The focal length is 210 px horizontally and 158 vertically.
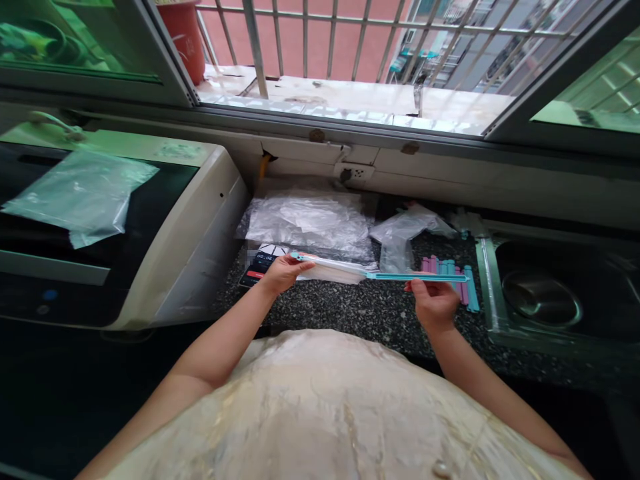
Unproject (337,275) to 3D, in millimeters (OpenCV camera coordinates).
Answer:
(31, 88, 389)

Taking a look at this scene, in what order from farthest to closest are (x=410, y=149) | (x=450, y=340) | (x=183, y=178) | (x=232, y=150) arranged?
(x=232, y=150) > (x=410, y=149) > (x=183, y=178) > (x=450, y=340)

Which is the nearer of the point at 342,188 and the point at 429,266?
the point at 429,266

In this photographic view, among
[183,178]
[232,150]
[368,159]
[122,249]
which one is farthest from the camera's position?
[232,150]

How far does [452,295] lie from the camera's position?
33.0cm

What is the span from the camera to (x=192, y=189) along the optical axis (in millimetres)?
437

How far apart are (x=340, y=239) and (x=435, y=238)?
299 mm

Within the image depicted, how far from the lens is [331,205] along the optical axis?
621 millimetres

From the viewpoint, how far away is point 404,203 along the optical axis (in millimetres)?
711

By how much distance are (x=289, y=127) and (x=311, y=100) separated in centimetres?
48.8

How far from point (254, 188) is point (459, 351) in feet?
2.412

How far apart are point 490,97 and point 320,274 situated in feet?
3.923

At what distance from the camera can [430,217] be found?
2.095 feet

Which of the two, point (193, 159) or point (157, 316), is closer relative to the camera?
point (157, 316)

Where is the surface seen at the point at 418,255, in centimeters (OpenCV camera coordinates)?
(28.4, 5.9, 62.0)

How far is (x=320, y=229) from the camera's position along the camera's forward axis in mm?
586

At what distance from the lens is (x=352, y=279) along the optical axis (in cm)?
39.3

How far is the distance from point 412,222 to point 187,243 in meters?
0.608

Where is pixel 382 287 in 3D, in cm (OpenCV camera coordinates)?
(16.2, 16.5, 55.9)

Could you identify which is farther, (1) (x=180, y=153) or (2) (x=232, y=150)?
(2) (x=232, y=150)

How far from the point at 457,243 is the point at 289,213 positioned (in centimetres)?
51.6

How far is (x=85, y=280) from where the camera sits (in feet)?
1.243

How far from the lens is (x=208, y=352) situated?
29.0cm
